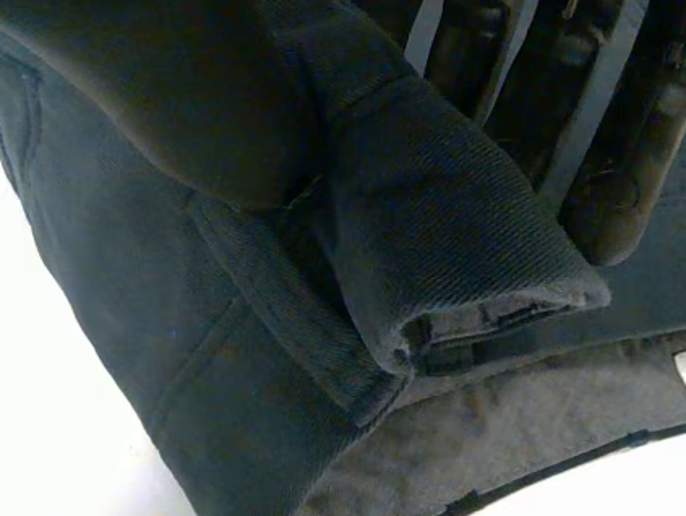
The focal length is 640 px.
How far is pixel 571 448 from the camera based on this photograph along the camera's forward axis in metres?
0.197

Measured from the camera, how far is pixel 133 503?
16.5 centimetres

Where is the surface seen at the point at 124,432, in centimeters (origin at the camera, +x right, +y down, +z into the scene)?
(-5.6, 4.5, 17.2)

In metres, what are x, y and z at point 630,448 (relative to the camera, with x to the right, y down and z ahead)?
(0.095, 0.063, 0.204)

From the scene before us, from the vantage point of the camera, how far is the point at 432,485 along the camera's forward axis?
0.181m

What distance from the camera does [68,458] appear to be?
0.546 feet

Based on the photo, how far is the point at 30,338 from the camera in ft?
0.584

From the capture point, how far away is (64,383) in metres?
0.174

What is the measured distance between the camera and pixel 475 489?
185mm

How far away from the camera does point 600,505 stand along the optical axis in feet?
0.631

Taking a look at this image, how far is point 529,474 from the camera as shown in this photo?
19.1 centimetres

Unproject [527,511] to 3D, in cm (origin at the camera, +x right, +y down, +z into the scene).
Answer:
(5.5, 7.5, 18.6)
